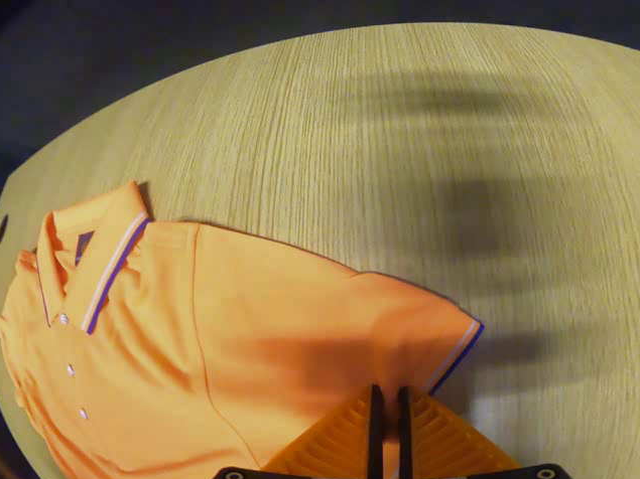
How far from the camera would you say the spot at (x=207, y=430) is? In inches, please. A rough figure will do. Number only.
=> 6
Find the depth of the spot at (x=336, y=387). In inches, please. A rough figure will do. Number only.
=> 5
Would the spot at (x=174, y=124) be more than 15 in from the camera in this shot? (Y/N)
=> N
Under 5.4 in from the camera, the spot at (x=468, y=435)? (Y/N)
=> Y
